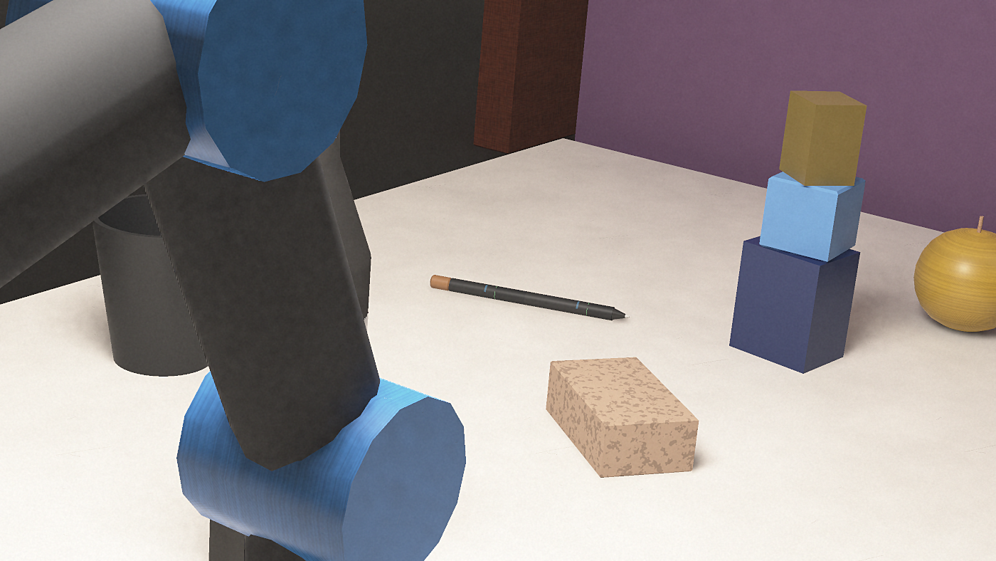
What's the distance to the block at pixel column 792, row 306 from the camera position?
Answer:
92.1 cm
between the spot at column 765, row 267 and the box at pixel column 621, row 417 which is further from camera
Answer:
the spot at column 765, row 267
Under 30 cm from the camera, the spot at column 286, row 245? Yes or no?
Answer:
no
